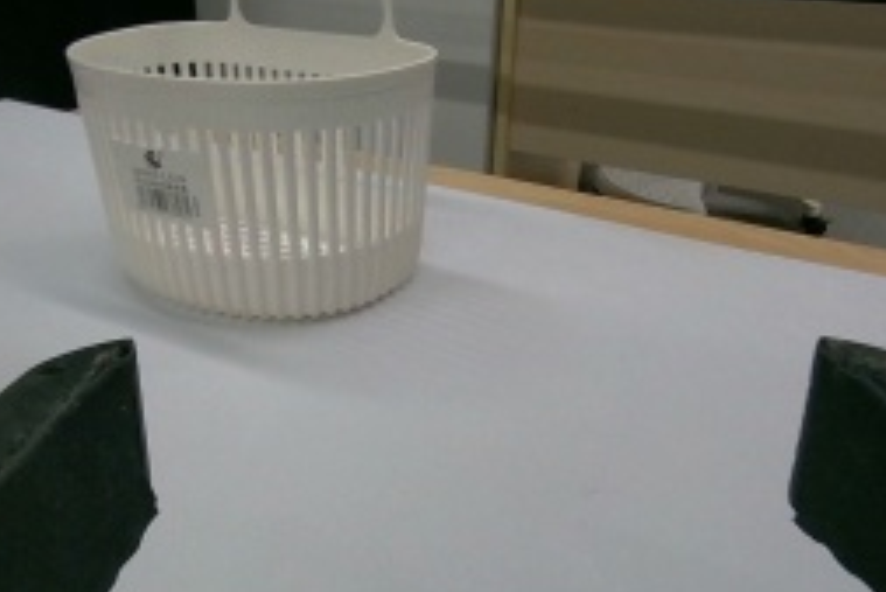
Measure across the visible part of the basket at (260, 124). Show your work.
True size ≈ 14.2 cm
Opposite edges: (97, 162), (433, 78)
Size in pixels = √((433 - 97)² + (162 - 78)²) = 346 px
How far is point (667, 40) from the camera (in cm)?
131.5
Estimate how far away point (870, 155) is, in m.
1.252
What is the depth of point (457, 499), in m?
0.228
